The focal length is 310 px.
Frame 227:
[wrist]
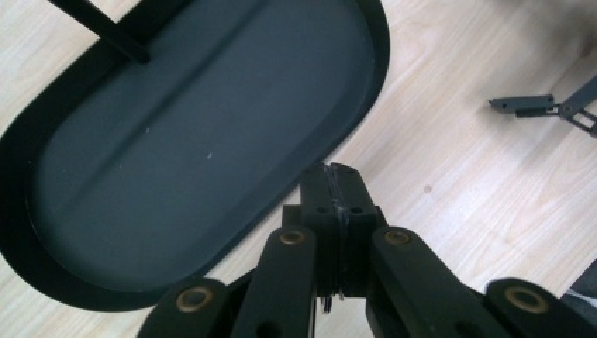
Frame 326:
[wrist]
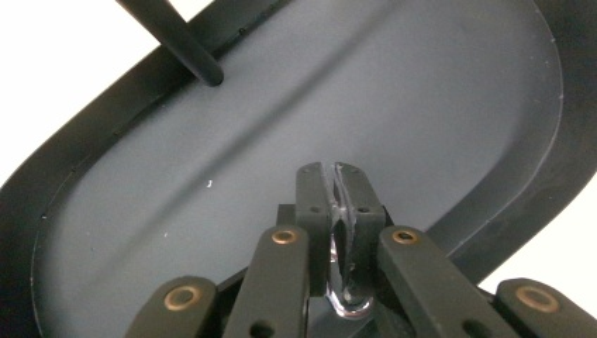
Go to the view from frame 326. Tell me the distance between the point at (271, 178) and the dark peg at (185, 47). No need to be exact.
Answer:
68 mm
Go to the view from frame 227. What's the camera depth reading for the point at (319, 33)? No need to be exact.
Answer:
233 mm
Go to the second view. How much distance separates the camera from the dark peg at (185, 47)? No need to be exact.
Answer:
114 mm
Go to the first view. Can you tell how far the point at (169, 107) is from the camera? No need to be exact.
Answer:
223 mm
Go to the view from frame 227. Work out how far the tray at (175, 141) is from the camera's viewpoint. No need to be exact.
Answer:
224 mm
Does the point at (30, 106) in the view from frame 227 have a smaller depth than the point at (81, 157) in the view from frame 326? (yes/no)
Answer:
no
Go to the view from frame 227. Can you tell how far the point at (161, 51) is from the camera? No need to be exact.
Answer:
221 mm
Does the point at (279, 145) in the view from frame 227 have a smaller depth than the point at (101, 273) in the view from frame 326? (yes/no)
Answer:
no
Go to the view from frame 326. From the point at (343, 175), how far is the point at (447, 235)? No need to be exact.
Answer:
78 mm
